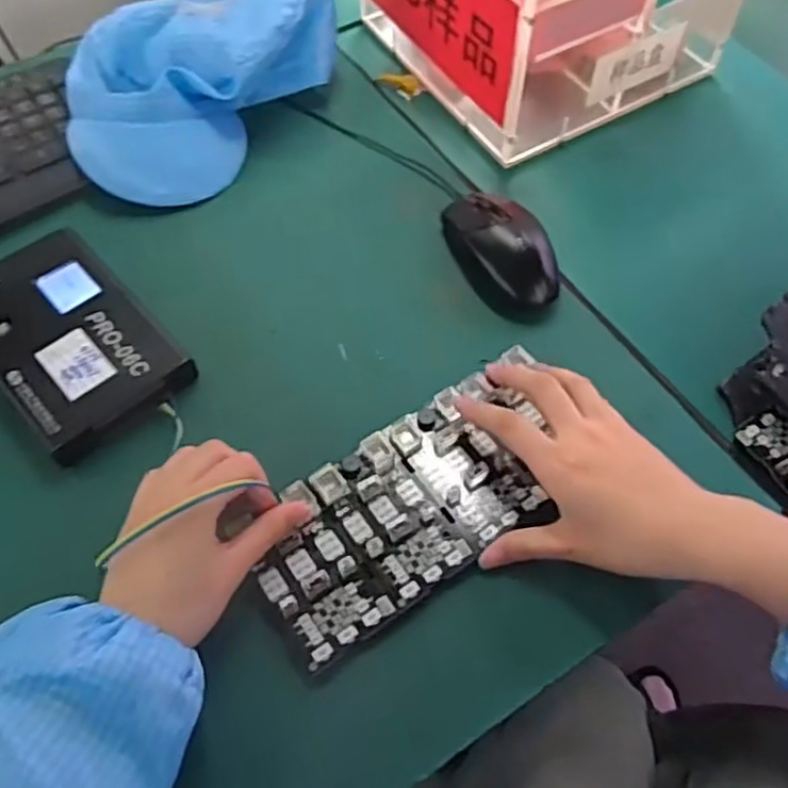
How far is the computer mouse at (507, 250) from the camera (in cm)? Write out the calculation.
Endpoints: (468, 194), (543, 318)
Physical size ~ 10.9 cm
Size in the image = sqrt((543 - 468)**2 + (318 - 194)**2) = 145 px
Focal length ~ 740 px
Depth = focal length * physical size / size in the image = 740 * 10.9 / 145 = 55.6 cm
